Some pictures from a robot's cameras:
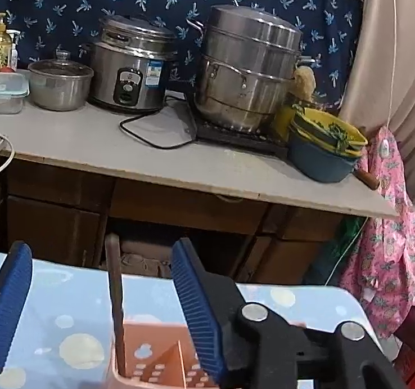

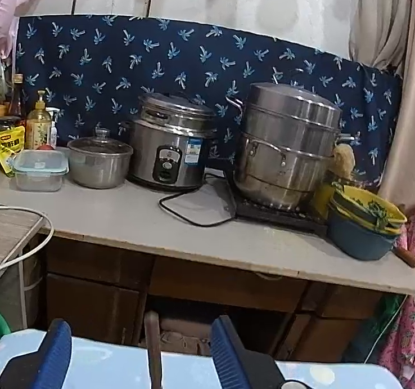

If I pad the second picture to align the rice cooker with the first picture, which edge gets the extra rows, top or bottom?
bottom

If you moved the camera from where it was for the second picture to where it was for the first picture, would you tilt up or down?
down

